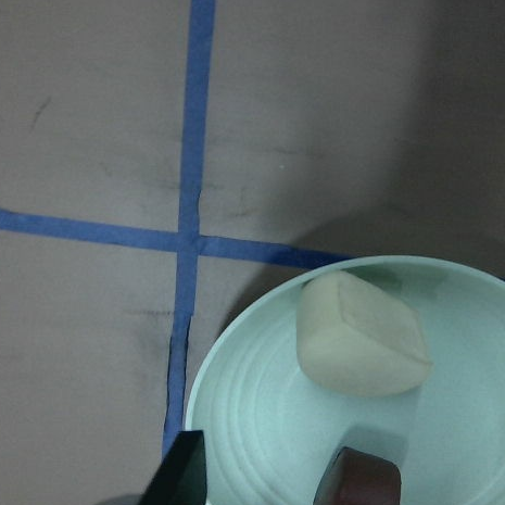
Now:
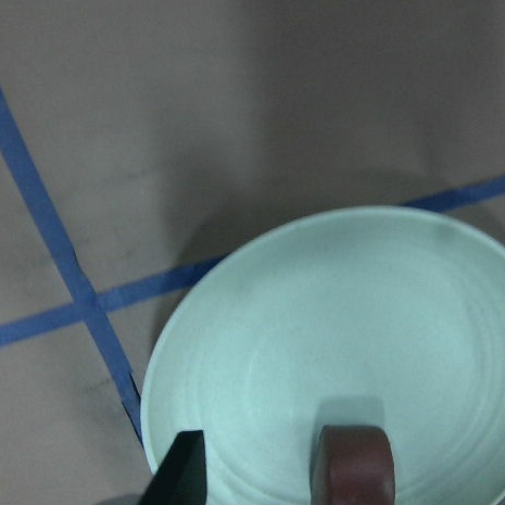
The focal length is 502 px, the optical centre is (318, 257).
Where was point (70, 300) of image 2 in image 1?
[175, 230]
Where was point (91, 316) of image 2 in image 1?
[185, 252]
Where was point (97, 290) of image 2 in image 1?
[201, 232]
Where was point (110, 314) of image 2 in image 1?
[201, 257]
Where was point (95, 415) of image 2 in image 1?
[143, 337]
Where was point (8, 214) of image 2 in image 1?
[163, 135]
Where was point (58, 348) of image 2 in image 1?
[143, 265]
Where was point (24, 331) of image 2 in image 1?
[123, 239]
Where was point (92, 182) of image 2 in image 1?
[245, 141]
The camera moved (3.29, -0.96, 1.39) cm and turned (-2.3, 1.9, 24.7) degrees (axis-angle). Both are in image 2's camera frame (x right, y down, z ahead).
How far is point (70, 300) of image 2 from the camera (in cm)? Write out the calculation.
Same point in image 1: (175, 230)
Lens distortion: small
Corrected for the turn = (175, 230) rotated by (2.3, -1.9, -24.7) degrees = (155, 277)
Parallax in x = 155 - 70 = 85 px
Pixels from centre = 155 - 318 = -163 px
Depth = (focal length * move right - pixels from centre * move ahead) / parallax = (502 * 3.29 - (-163) * 1.39) / 85 = (1651.58 - (-226.57)) / 85 = 1878.15 / 85 = 22.1 cm
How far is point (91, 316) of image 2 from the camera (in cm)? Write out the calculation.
Same point in image 1: (185, 252)
Lens distortion: small
Corrected for the turn = (185, 252) rotated by (2.3, -1.9, -24.7) degrees = (174, 292)
Parallax in x = 174 - 91 = 83 px
Pixels from centre = 174 - 318 = -144 px
Depth = (focal length * move right - pixels from centre * move ahead) / parallax = (502 * 3.29 - (-144) * 1.39) / 83 = (1651.58 - (-200.16)) / 83 = 1851.74 / 83 = 22.3 cm
